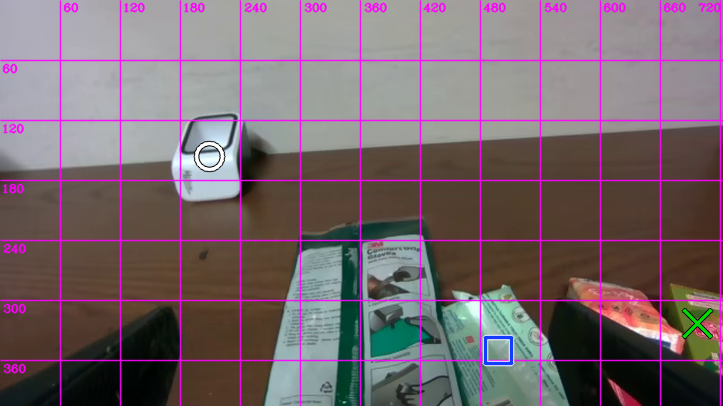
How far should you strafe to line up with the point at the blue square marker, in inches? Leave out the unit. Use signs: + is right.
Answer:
+4
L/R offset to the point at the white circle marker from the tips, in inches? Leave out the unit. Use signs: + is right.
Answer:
-8
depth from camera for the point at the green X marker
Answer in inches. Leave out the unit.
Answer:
9
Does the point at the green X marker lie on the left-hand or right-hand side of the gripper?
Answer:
right
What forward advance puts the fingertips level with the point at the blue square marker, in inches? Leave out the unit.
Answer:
4
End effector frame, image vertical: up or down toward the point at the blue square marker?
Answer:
down
